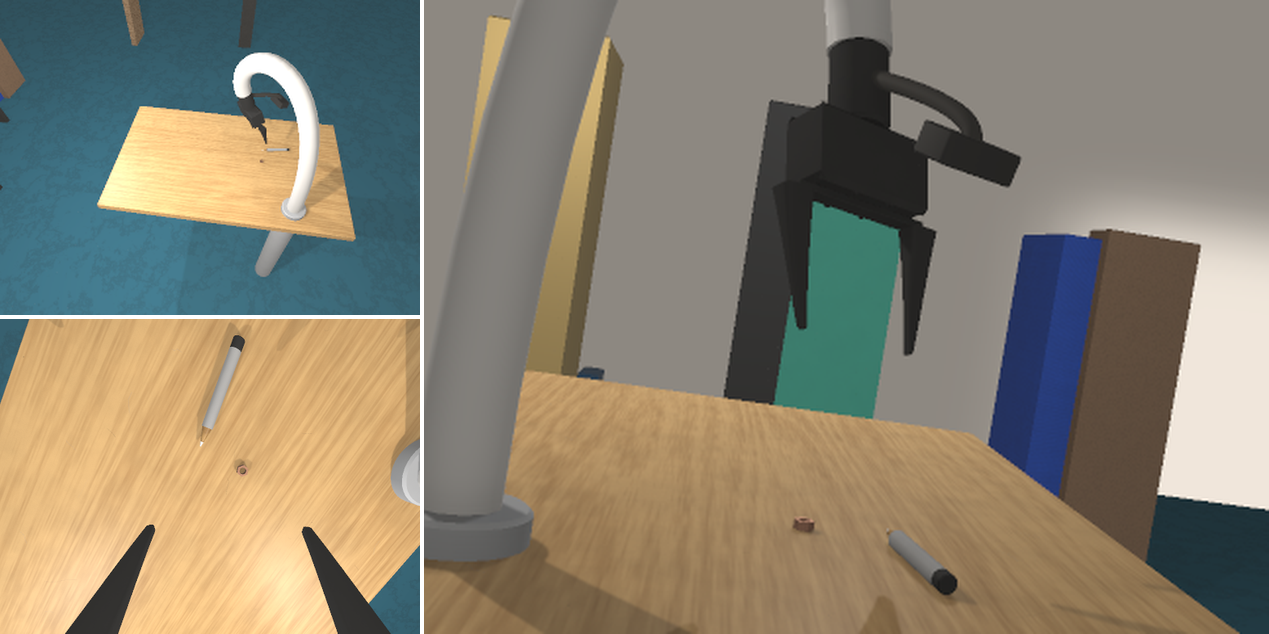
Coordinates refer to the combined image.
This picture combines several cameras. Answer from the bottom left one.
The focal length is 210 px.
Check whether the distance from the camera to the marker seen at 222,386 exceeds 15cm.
yes
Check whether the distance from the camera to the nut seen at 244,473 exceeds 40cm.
no
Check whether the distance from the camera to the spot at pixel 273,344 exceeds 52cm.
no
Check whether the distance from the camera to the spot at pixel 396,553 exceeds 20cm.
yes
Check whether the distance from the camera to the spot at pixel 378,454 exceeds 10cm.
yes
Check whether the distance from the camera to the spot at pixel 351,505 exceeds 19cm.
yes
